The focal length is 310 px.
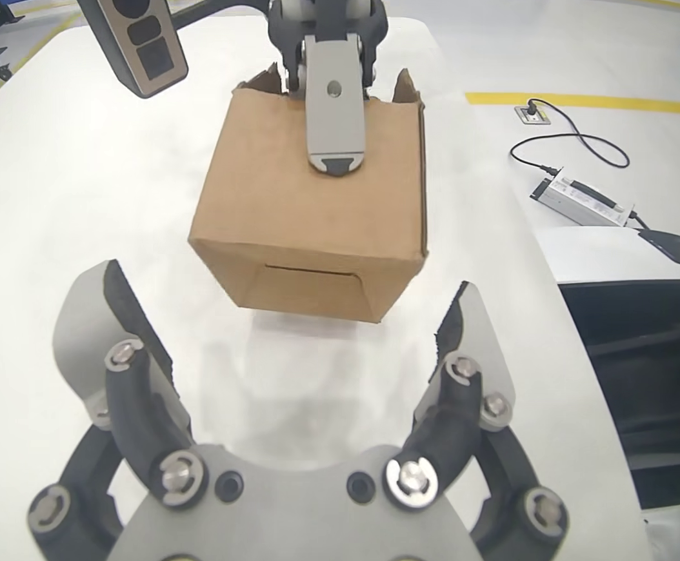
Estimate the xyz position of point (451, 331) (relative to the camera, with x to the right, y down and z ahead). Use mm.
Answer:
(37, 17, 108)

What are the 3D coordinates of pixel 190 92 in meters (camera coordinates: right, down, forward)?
(-0.173, -0.220, 0.329)

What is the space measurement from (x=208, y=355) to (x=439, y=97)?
36.6cm

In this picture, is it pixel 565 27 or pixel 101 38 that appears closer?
pixel 101 38

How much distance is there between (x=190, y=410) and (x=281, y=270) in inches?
4.35

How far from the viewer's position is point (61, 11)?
6.695 feet

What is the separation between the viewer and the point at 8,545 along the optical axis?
0.119 metres

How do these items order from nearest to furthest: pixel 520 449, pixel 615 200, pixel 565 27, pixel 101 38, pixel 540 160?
1. pixel 520 449
2. pixel 101 38
3. pixel 615 200
4. pixel 540 160
5. pixel 565 27

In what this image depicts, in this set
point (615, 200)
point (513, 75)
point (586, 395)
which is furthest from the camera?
point (513, 75)

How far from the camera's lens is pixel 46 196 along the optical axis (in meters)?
0.235

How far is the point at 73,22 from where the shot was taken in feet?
6.235

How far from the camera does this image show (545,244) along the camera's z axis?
0.584 m

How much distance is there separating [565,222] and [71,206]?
1.278m

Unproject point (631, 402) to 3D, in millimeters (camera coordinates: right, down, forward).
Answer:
(455, 190, 507)

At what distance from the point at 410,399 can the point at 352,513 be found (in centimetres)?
13.5

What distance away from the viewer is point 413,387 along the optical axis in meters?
0.187

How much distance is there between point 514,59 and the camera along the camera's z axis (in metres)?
1.612

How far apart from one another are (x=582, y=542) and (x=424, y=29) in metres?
0.588

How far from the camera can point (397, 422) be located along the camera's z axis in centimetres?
17.6

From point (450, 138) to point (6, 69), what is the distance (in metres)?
2.620

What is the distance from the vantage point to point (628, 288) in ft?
1.744

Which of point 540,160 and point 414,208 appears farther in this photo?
point 540,160

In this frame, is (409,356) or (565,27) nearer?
(409,356)
